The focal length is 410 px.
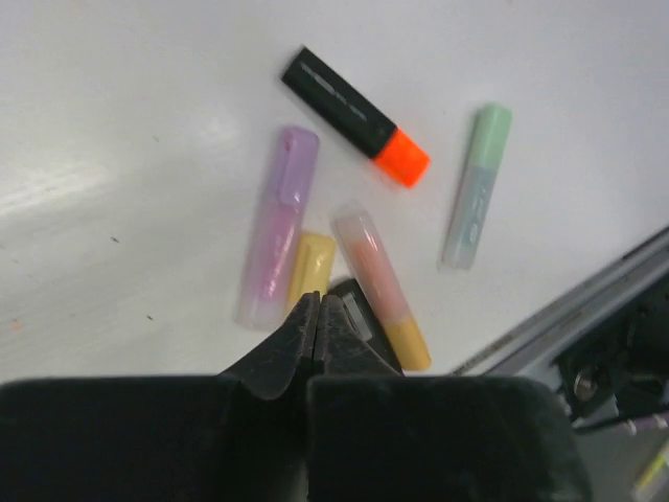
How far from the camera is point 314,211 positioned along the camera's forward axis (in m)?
0.251

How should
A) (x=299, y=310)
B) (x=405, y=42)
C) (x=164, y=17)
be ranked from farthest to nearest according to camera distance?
(x=405, y=42)
(x=164, y=17)
(x=299, y=310)

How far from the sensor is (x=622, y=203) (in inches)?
14.69

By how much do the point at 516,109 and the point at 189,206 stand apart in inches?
9.78

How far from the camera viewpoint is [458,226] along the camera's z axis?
0.946 ft

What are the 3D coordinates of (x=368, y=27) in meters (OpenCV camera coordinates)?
(0.019, -0.142, 0.252)

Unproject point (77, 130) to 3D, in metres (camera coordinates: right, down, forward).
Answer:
(-0.126, -0.061, 0.196)

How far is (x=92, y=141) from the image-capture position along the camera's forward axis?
0.199 metres

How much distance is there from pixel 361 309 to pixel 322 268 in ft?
0.125

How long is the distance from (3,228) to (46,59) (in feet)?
0.266

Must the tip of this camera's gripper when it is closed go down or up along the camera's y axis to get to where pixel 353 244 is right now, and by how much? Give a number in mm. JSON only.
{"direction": "up", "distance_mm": 24}

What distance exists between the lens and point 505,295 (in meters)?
0.324

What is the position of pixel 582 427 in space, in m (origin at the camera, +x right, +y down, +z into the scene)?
(0.230, 0.159, 0.379)

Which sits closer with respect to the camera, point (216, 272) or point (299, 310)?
point (299, 310)

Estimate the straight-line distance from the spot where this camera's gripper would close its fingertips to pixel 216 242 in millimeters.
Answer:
103

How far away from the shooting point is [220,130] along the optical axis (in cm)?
22.3

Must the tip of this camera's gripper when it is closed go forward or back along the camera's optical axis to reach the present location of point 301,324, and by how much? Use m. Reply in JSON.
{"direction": "back", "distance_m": 0.040}

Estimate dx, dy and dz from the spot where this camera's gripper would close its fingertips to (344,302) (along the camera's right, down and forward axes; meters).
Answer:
(0.010, 0.012, 0.103)

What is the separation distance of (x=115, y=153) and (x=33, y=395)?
20.1 cm

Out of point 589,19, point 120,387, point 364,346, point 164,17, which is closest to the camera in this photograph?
point 120,387

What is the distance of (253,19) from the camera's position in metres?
0.224

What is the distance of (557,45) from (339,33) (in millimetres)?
191

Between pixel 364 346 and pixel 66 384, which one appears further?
pixel 364 346

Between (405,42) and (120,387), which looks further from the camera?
(405,42)

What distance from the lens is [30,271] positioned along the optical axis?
0.194 metres

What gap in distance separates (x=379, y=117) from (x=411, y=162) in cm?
3.4

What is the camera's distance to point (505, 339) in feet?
1.083
